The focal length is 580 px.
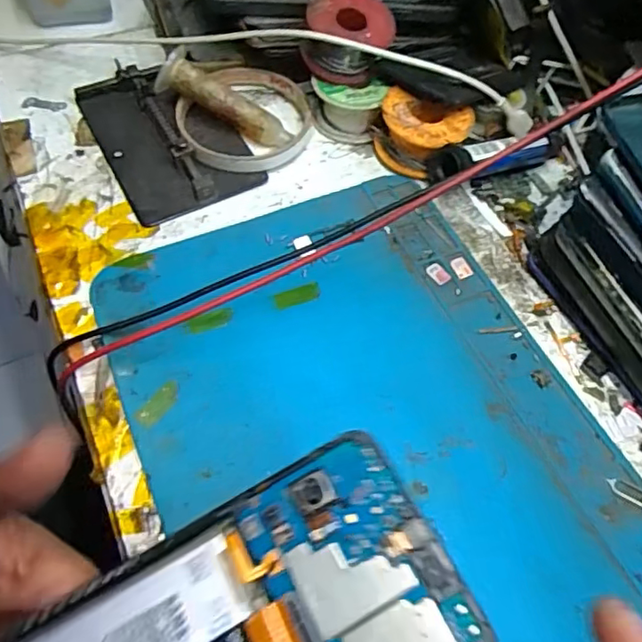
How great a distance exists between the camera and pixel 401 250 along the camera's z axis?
1.069 feet

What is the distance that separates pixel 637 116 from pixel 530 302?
0.103 meters

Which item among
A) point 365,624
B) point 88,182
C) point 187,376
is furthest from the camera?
point 88,182

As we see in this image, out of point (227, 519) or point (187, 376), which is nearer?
point (227, 519)

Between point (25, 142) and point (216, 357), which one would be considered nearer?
point (216, 357)

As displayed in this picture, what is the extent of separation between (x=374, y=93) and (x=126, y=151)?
0.507ft

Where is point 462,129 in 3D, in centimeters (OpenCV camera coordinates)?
(8.3, -11.3, 33.9)

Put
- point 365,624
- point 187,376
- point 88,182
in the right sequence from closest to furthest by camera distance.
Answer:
point 365,624 → point 187,376 → point 88,182

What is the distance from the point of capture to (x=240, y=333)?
0.294 m

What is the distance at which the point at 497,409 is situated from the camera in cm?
28.4

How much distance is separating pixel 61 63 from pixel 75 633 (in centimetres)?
35.6

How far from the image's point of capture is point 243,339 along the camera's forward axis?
29.3 cm

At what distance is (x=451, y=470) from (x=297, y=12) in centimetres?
28.1

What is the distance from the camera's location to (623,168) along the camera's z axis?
258 mm

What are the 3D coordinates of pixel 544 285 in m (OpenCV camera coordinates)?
(0.123, -0.020, 0.323)

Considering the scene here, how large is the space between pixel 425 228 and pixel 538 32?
0.482 ft

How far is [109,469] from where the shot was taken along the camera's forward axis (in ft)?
0.836

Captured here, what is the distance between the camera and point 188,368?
28.1cm

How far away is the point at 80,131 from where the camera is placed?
356mm

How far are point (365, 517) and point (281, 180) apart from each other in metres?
0.224

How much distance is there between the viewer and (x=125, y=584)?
0.572 feet

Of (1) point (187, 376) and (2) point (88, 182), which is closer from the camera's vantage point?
(1) point (187, 376)

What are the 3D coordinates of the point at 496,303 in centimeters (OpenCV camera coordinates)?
(9.4, -1.0, 31.5)
